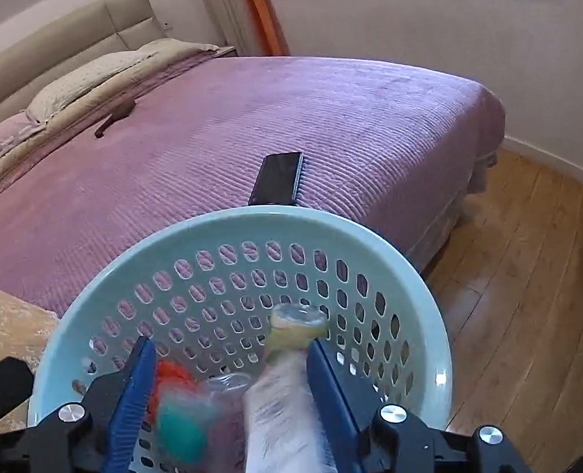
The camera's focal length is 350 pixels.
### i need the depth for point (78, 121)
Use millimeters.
about 1282 mm

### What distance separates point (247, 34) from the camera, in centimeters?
about 203.2 cm

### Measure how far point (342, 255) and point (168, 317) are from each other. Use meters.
about 0.167 m

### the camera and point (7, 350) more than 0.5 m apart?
no

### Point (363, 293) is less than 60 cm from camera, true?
yes

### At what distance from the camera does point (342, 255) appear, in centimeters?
about 24.3 cm

